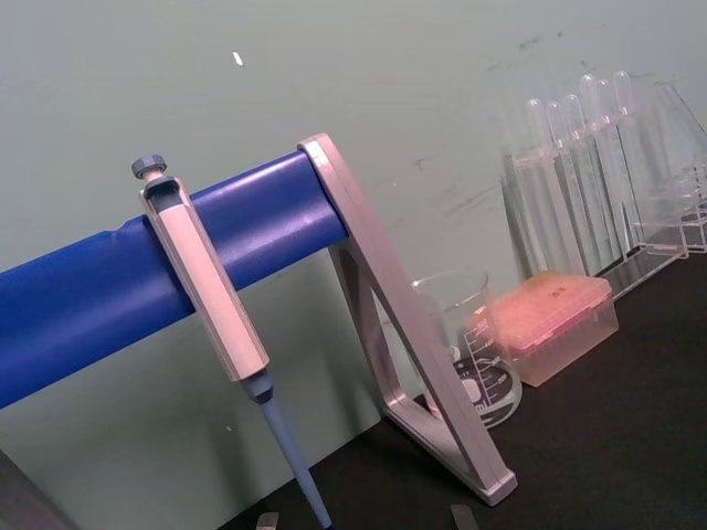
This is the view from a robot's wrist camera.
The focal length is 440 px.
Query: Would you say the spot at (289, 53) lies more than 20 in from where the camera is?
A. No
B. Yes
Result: A
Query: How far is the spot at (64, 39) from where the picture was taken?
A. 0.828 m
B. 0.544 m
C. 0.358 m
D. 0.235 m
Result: C
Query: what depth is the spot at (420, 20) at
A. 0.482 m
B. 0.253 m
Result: A
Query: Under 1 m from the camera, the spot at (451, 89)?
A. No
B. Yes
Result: B
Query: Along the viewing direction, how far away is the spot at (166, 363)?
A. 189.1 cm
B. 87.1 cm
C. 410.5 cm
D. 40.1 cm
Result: D
